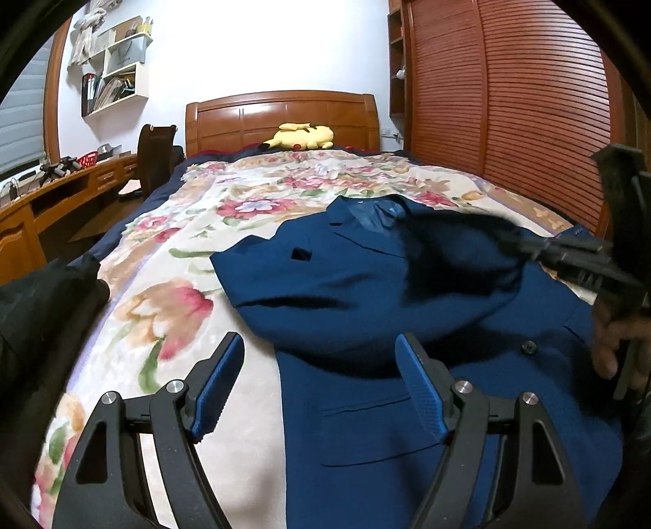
In this image, the depth of the glossy wooden headboard at <281, 114> is roughly 1.47 metres.
When the yellow plush at <301, 136> and the bed at <179, 228> are compared by distance to the camera, the closer is the bed.
The z-distance from the camera to the spot at <220, 73> is 1.27 metres.
Between the spot at <208, 324> and the spot at <502, 200>, the nearer to the camera turns out to be the spot at <208, 324>.
Of the spot at <346, 66> and the spot at <281, 339>, the one in front from the camera's view is the spot at <281, 339>.
Comparing how far the spot at <228, 162> and the spot at <391, 146> are from the camera, the nearer is the spot at <228, 162>.
